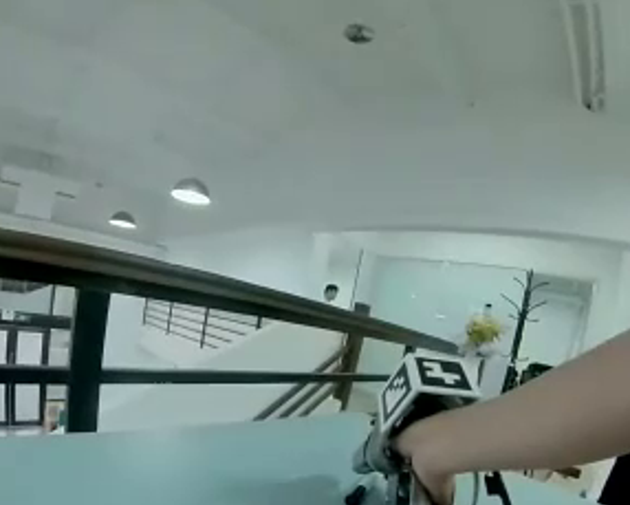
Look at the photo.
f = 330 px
<question>Out of the point at column 157, row 228 and the point at column 534, row 122, which one is the farther away?</question>
<answer>The point at column 157, row 228.</answer>
<question>Out of the point at column 410, row 155 and the point at column 161, row 329, which one is the farther away?</question>
<answer>The point at column 161, row 329.</answer>
<question>Out of the point at column 344, row 356 and the point at column 183, row 210, which one is the farther away?</question>
<answer>The point at column 183, row 210.</answer>
<question>From this vantage point, how far off is the point at column 190, row 98?</question>
<answer>Approximately 409 centimetres.</answer>
